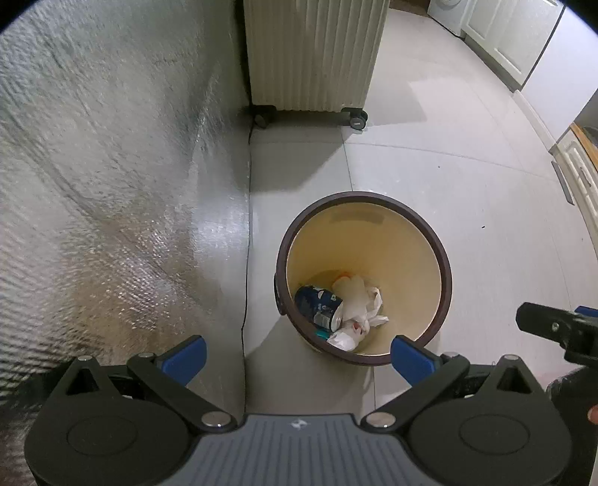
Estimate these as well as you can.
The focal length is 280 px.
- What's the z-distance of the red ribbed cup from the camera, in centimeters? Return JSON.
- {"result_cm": null}
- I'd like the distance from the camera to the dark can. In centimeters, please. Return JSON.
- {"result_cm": 54.3}
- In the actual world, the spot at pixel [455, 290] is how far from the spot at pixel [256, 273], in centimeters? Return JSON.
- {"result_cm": 50.3}
